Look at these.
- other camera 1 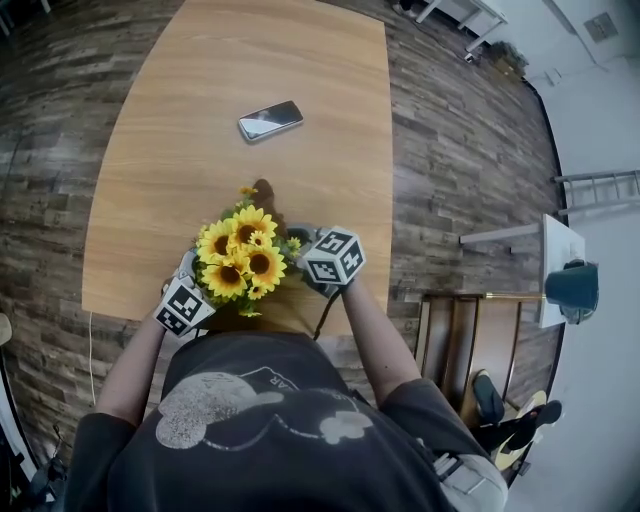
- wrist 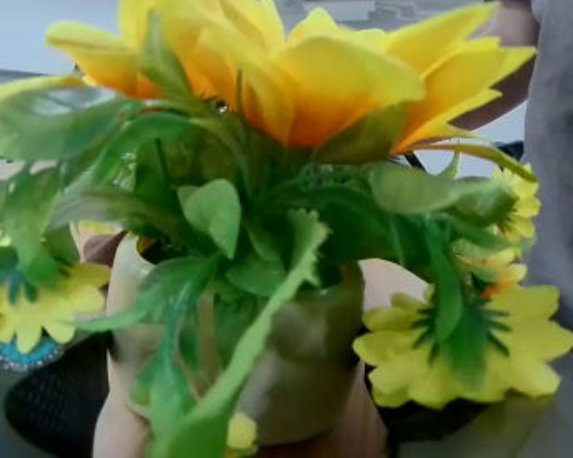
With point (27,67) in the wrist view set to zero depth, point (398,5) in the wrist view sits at 1.13 m.
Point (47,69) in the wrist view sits 1.56 m from the camera.
